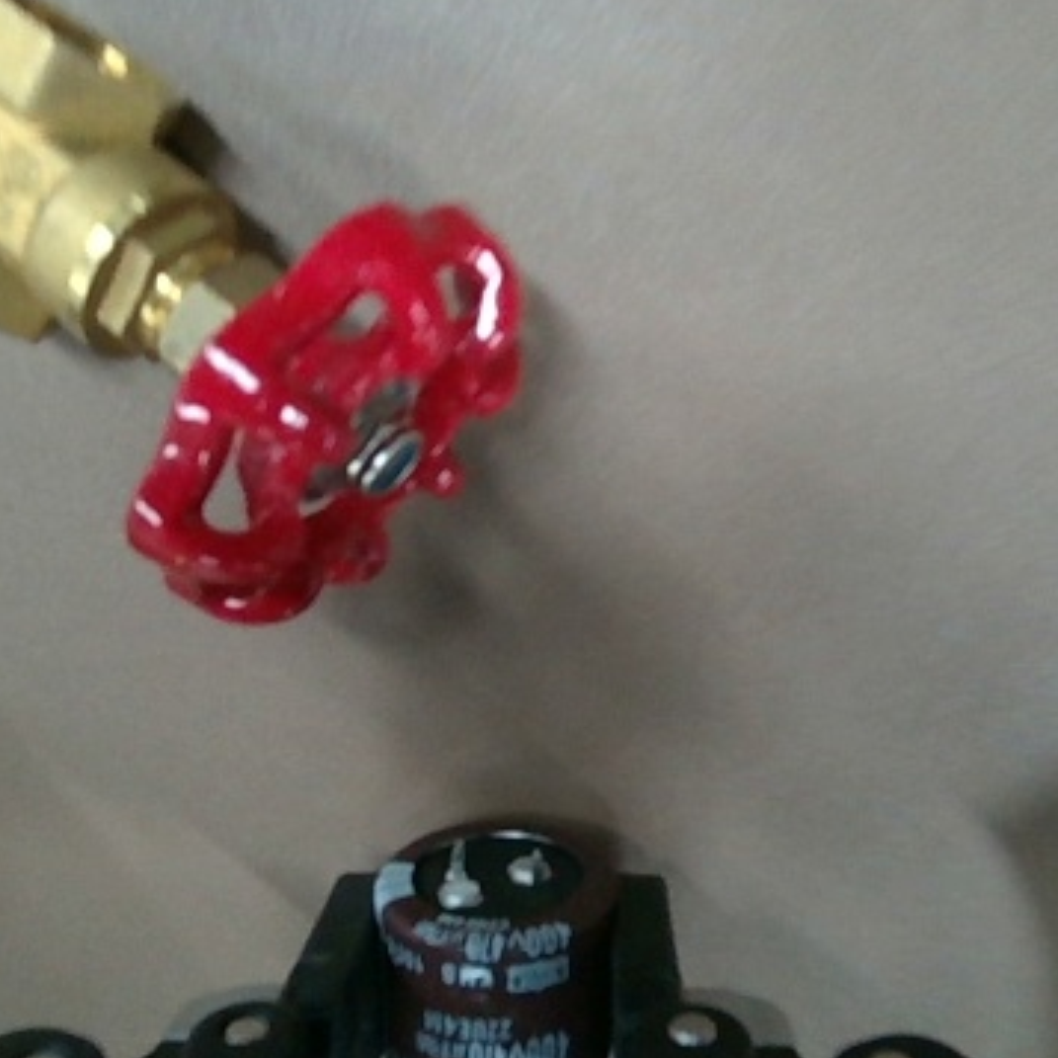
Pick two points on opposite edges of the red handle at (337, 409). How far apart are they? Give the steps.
True span ≈ 4.9 cm
Edge pixels: (169, 585), (498, 243)
Apparent span = √((498 − 169)² + (585 − 243)²) = 475 px
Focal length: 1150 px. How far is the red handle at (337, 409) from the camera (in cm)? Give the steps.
Depth = focal length × true span / apparent span = 1150 × 4.9 / 475 = 11.9 cm
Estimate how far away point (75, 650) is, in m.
0.164
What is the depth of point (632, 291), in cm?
14.6
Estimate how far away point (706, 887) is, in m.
0.166
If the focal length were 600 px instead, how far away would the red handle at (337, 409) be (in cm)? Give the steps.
Depth = focal length × true span / apparent span = 600 × 4.9 / 475 = 6.2 cm
